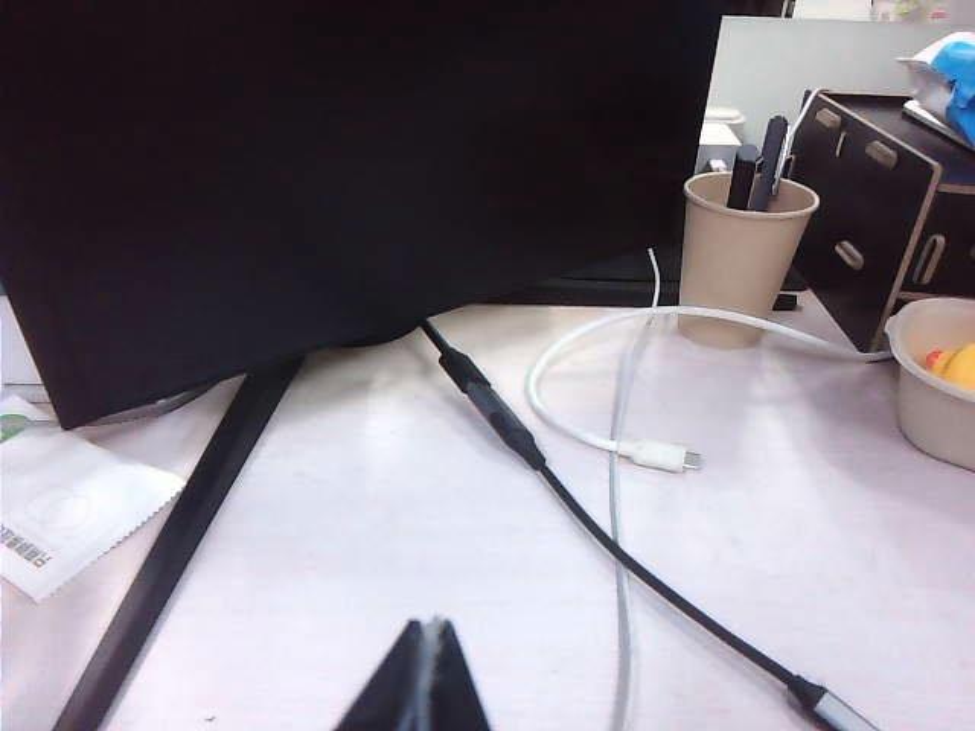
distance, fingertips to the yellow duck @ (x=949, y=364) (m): 0.365
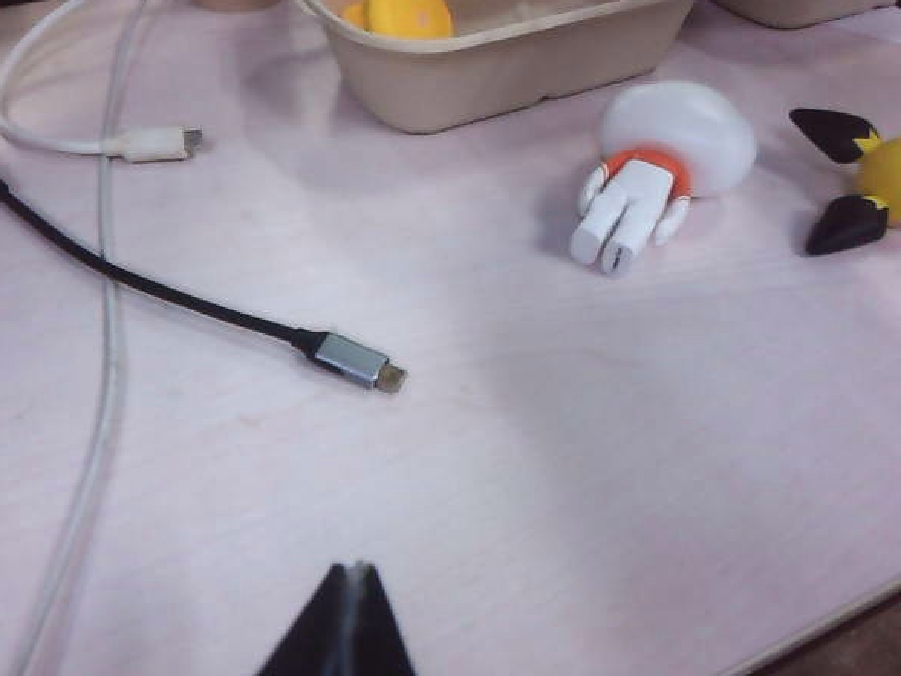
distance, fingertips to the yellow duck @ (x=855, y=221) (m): 0.231
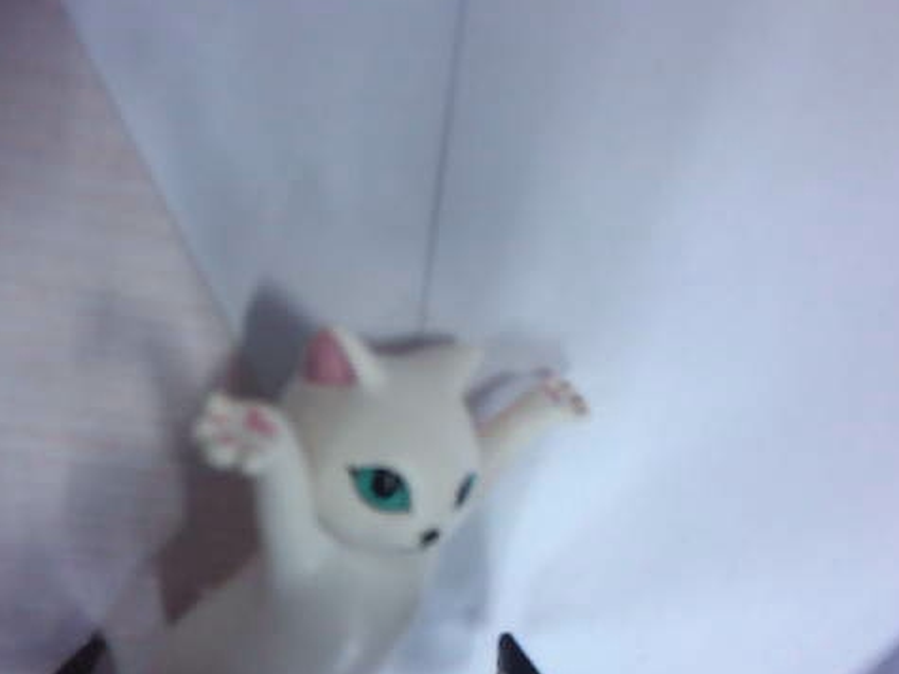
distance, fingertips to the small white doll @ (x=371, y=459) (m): 0.035
